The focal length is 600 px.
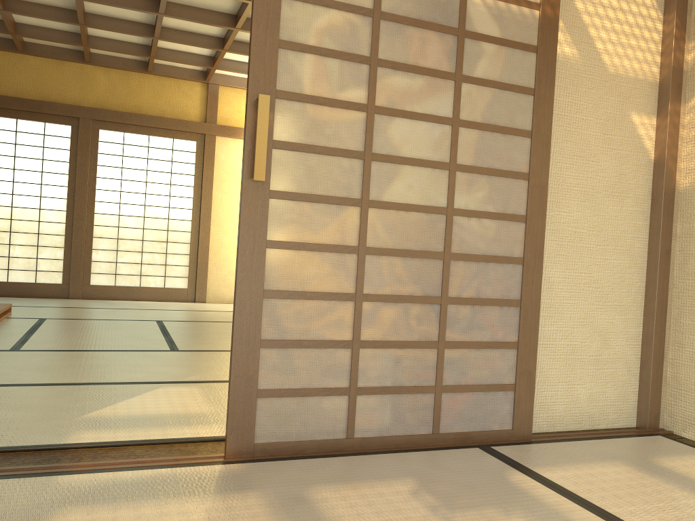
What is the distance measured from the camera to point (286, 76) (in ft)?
7.14

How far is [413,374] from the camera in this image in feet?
7.87

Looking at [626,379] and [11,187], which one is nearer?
[626,379]

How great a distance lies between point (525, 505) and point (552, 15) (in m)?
1.97

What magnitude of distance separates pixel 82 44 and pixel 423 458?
20.9ft

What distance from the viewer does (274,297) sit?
2.18 metres

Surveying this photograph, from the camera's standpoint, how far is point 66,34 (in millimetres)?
6666

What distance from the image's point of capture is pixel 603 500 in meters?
1.95

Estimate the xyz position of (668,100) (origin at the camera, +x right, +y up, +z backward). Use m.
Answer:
(1.54, 0.77, -2.89)

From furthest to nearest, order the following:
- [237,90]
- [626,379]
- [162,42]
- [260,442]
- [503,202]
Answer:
[237,90]
[162,42]
[626,379]
[503,202]
[260,442]

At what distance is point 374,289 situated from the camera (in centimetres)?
233

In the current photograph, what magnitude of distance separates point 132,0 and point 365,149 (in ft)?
14.3

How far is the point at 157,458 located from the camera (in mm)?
2089

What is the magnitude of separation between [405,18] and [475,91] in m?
0.41

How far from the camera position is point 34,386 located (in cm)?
298

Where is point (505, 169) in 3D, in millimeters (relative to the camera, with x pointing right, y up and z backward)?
(662, 380, -2526)

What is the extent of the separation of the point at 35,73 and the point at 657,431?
7443 millimetres

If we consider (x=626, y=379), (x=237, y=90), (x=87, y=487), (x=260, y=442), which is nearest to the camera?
(x=87, y=487)

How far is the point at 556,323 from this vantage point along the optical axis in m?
2.77

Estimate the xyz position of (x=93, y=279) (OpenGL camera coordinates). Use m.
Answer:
(-3.18, -0.24, -7.53)

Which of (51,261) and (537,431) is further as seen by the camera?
(51,261)

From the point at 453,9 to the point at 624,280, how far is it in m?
1.51

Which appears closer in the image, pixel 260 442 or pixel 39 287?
pixel 260 442
